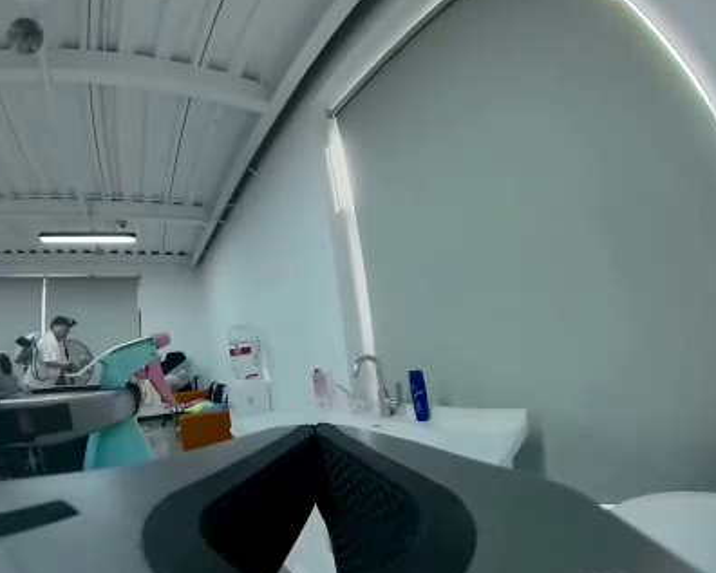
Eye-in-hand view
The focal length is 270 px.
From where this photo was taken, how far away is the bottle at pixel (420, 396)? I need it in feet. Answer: Approximately 3.0 feet
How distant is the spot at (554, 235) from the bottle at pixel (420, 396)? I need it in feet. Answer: Approximately 2.3 feet
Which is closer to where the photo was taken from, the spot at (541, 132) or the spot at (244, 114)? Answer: The spot at (541, 132)
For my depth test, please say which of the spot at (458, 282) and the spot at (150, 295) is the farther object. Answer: The spot at (150, 295)
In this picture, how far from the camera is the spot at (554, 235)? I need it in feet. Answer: Approximately 2.6 feet
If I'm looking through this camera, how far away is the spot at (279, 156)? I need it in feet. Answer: Approximately 6.3 feet
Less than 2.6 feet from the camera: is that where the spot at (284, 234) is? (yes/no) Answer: No
